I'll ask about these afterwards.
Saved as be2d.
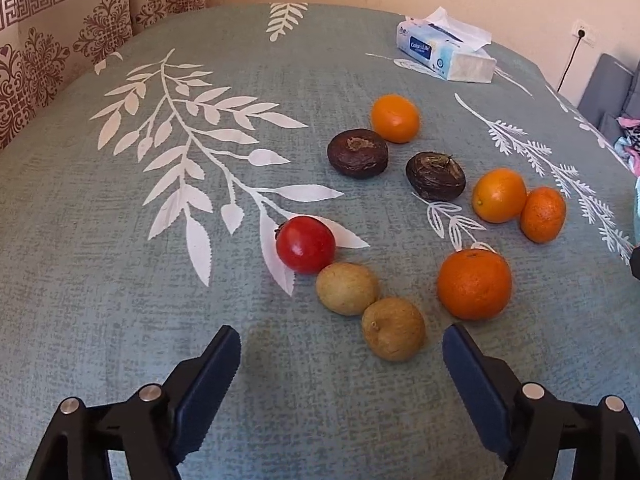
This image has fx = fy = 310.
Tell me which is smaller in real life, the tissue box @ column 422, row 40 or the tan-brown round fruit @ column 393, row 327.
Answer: The tan-brown round fruit
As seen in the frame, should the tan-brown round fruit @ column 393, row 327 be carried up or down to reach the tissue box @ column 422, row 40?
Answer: Up
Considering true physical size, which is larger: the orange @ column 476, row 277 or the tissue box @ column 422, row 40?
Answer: The tissue box
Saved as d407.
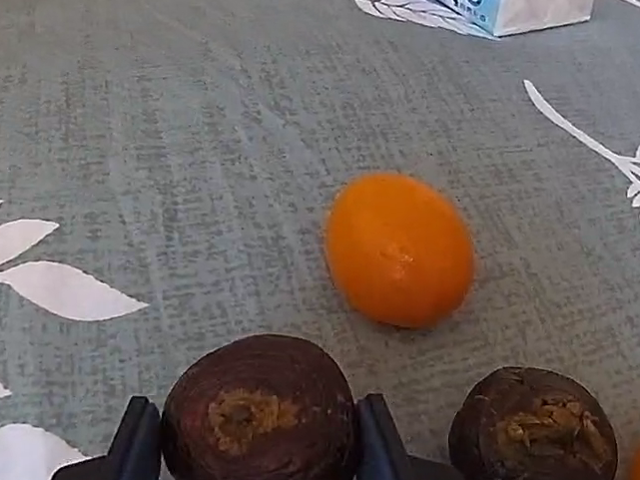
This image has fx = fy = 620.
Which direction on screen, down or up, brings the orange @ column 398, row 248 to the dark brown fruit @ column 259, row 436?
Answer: Down
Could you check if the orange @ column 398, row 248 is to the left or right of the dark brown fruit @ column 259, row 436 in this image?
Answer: Right
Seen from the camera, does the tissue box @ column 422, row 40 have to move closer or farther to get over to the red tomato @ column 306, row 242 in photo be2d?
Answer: Closer
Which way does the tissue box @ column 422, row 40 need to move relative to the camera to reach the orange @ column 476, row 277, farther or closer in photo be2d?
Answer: Closer
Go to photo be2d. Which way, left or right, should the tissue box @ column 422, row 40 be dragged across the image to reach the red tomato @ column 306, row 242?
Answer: Left
